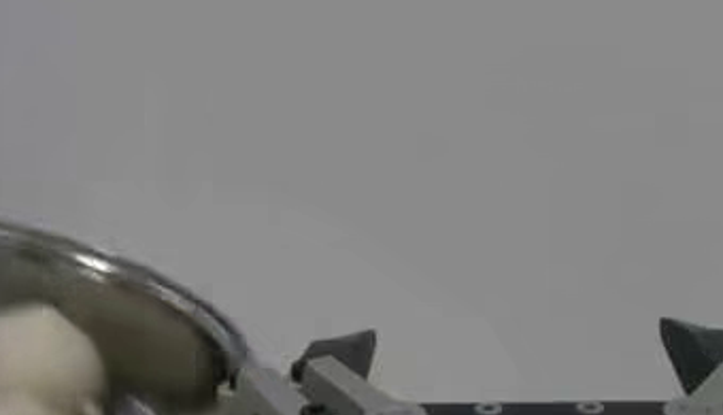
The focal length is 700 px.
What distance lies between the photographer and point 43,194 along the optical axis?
80.9 centimetres

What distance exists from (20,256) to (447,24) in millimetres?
368

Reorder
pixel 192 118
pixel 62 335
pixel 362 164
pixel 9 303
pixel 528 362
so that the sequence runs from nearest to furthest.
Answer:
pixel 62 335
pixel 9 303
pixel 528 362
pixel 362 164
pixel 192 118

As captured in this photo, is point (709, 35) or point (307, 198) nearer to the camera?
point (709, 35)

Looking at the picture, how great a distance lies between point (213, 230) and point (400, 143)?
8.18 inches

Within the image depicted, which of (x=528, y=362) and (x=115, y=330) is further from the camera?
(x=528, y=362)

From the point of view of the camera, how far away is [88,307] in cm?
47.7

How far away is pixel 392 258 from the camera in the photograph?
0.621m

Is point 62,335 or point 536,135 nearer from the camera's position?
point 62,335

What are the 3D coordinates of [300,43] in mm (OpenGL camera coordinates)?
(-55, 156, -682)

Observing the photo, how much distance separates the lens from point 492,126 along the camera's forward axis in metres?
0.587

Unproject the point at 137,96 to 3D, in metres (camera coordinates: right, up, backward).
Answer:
(-0.224, 0.114, -0.765)

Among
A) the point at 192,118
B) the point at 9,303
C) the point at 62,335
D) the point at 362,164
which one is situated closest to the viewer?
the point at 62,335

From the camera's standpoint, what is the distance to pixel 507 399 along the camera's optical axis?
561mm

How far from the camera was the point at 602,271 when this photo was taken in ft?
1.742

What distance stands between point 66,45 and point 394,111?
39.7cm

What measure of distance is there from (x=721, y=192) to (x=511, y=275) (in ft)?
0.587

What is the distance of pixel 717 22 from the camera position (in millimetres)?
498

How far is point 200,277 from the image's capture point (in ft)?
2.334

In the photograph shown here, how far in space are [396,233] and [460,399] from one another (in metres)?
0.150

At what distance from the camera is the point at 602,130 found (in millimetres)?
538

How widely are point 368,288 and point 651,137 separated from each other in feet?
0.901

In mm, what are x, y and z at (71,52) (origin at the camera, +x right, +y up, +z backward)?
(-305, 168, -810)
